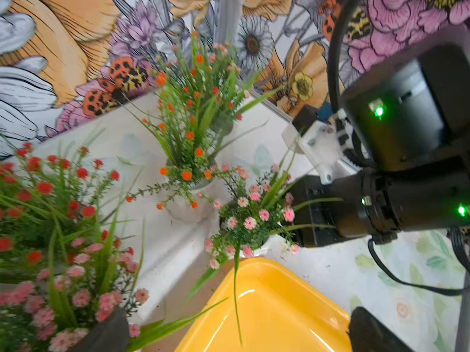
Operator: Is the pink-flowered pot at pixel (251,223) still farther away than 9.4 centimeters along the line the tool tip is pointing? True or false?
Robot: True
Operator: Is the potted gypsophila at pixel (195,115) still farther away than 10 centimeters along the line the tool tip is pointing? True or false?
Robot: True
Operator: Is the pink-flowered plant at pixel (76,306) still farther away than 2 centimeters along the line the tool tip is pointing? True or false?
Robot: True
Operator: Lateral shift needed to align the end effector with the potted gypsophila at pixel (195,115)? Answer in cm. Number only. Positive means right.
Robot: -5.8
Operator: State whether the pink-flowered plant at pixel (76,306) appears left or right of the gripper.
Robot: left
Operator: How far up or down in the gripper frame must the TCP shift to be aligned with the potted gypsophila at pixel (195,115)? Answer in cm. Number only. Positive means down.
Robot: -4.3
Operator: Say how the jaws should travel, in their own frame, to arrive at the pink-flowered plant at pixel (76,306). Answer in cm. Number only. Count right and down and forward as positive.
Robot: -11.7, 5.0, 4.7
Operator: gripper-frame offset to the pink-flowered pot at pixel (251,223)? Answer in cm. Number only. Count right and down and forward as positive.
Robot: 0.9, 3.4, 12.0
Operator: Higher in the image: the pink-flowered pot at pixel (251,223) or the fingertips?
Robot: The pink-flowered pot at pixel (251,223)
